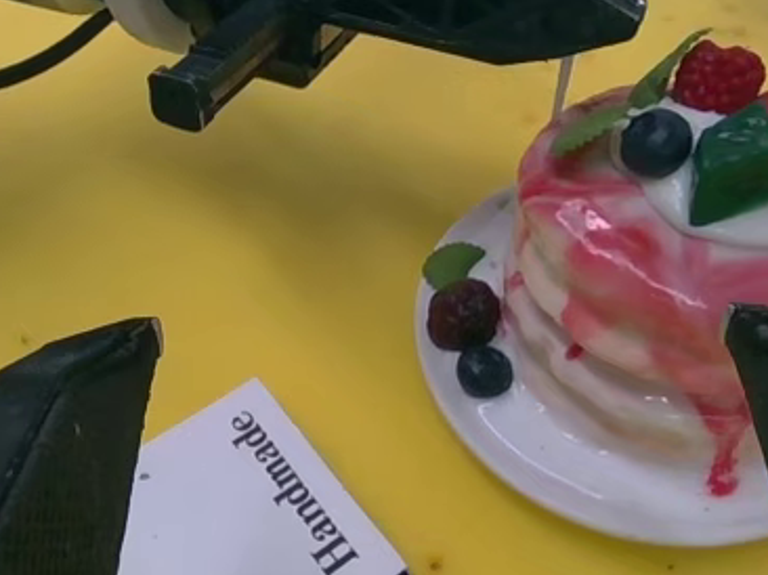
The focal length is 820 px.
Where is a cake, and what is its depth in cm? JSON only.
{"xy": [685, 194], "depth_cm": 16.7}
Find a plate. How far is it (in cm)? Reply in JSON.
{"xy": [559, 460], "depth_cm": 19.6}
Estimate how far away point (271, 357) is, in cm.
23.3
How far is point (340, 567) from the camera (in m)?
0.18
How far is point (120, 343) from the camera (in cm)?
9.0
